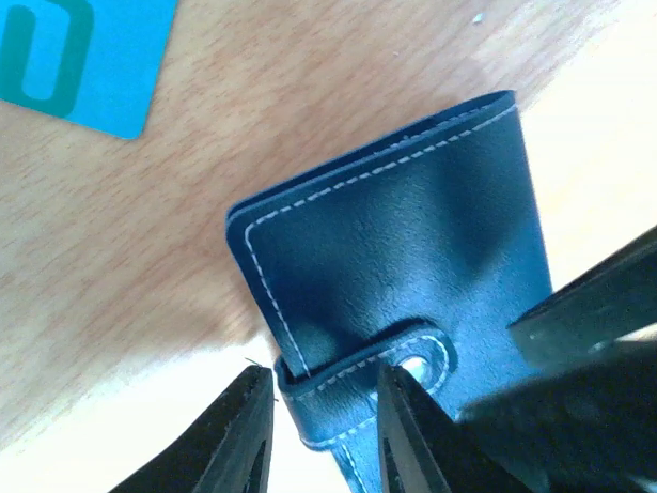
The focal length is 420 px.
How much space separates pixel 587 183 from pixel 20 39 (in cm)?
15.0

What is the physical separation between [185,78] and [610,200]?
0.133 metres

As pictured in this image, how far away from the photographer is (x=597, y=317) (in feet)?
0.240

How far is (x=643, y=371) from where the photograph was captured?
4.3 cm

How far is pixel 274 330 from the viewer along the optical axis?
0.093 metres

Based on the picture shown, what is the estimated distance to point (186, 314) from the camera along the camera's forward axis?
0.336ft

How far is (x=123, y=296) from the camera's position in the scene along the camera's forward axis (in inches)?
3.80

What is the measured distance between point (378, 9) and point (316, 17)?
1.5 centimetres

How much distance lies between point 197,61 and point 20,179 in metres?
0.044

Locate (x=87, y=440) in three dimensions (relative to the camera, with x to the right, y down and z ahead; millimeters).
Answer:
(-60, 48, 103)

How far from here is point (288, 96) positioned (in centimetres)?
9.6

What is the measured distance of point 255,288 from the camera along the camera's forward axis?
8.9 cm

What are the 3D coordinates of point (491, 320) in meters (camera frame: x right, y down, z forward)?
(0.042, 0.019, 0.108)

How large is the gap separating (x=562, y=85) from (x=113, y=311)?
5.25 inches

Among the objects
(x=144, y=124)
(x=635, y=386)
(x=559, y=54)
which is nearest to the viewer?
(x=635, y=386)

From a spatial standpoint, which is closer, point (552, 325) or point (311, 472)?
point (552, 325)

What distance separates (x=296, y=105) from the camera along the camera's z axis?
0.318 ft

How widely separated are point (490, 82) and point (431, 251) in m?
0.050

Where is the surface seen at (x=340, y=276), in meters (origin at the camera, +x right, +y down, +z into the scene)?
(0.003, 0.007, 0.094)

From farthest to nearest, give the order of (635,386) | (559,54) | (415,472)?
(559,54) → (415,472) → (635,386)

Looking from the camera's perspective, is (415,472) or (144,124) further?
(144,124)

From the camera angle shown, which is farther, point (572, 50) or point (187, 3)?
point (572, 50)

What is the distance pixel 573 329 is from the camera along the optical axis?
0.078 meters
